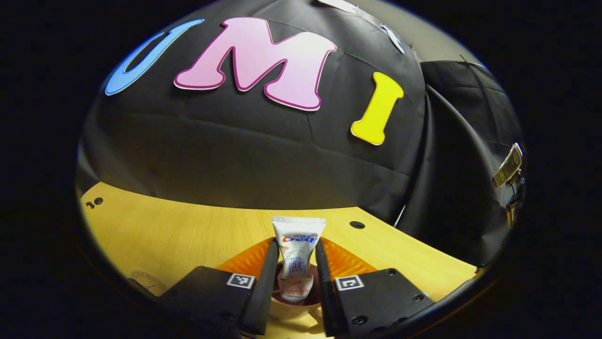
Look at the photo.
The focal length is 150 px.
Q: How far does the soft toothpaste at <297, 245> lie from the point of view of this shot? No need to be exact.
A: approx. 5 inches
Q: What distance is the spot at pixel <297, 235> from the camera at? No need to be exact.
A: approx. 5 inches
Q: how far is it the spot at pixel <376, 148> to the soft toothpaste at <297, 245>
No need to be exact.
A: approx. 20 inches
